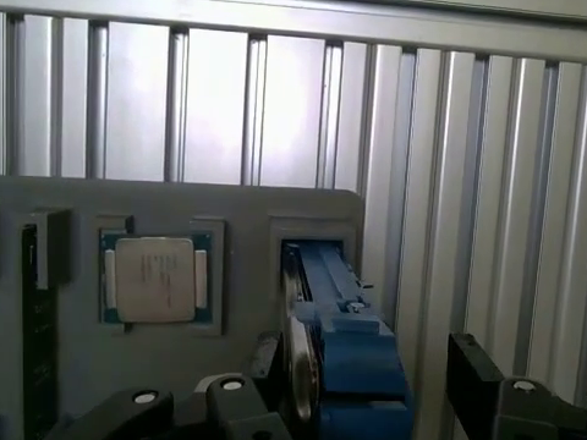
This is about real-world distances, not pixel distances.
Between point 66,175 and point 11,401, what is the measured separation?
11.7cm

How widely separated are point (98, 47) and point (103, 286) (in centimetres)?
11.8

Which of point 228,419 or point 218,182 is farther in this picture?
point 218,182

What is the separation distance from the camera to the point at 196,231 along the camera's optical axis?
24.0 centimetres

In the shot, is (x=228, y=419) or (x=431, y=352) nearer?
(x=228, y=419)

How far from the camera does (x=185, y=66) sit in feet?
0.802

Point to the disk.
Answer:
(350, 361)

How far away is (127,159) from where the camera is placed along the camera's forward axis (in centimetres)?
24.8

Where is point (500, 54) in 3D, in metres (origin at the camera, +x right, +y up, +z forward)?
(0.111, 0.089, 0.248)

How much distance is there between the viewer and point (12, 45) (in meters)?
0.242

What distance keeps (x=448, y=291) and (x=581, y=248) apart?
81 millimetres

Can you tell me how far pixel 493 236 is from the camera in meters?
0.260

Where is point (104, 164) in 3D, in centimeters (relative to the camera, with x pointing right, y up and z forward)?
(-9.5, 2.8, 25.0)

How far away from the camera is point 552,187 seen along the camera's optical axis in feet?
0.844

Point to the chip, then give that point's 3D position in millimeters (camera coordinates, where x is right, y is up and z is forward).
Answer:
(154,279), at (-66, -28, 237)

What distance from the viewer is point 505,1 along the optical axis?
0.241 m

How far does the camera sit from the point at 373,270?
10.21 inches

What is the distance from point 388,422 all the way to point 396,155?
0.169 meters
